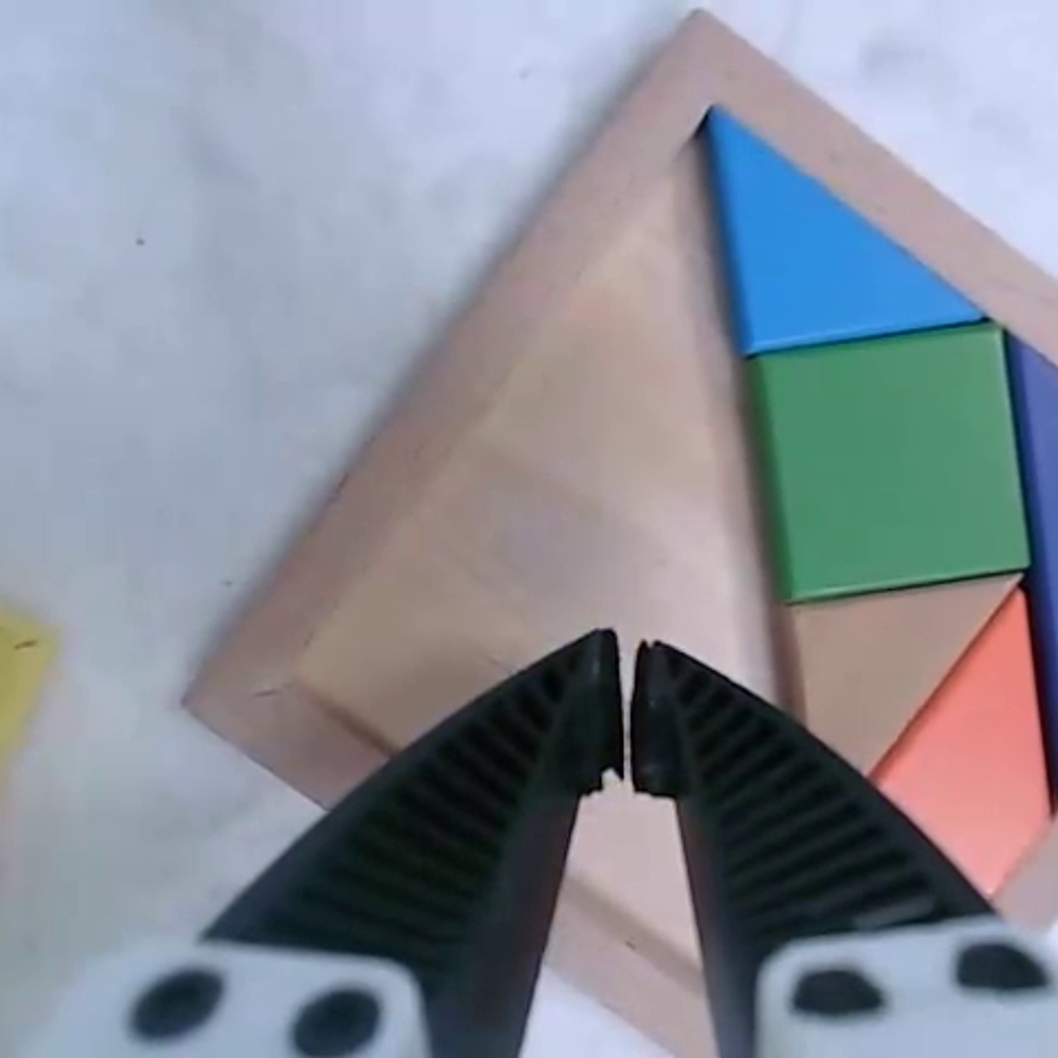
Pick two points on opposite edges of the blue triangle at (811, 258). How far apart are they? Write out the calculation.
True size ≈ 2.5 cm
Opposite edges: (741, 350), (850, 208)
Apparent size = sqrt((850 - 741)^2 + (350 - 208)^2) = 179 px
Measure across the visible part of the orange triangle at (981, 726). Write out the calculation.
True size ≈ 2.0 cm
Opposite edges: (937, 692), (1045, 775)
Apparent size = sqrt((1045 - 937)^2 + (775 - 692)^2) = 136 px
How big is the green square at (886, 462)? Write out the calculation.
True size ≈ 3.5 cm
Opposite edges: (765, 479), (1014, 446)
Apparent size = sqrt((1014 - 765)^2 + (479 - 446)^2) = 251 px
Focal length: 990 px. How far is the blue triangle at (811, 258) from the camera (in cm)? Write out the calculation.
Distance = focal length * true size / apparent size = 990 * 2.5 / 179 = 13.8 cm
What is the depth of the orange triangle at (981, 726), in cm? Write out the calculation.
Distance = focal length * true size / apparent size = 990 * 2.0 / 136 = 14.6 cm
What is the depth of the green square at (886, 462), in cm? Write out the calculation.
Distance = focal length * true size / apparent size = 990 * 3.5 / 251 = 13.8 cm
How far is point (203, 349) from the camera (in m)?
0.144
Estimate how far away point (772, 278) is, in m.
0.139
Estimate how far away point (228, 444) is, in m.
0.144
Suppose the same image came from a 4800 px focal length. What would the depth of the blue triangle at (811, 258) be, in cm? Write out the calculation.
Distance = focal length * true size / apparent size = 4800 * 2.5 / 179 = 67.0 cm
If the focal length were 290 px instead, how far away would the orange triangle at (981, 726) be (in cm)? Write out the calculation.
Distance = focal length * true size / apparent size = 290 * 2.0 / 136 = 4.3 cm
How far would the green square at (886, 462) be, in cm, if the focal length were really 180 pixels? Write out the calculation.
Distance = focal length * true size / apparent size = 180 * 3.5 / 251 = 2.5 cm
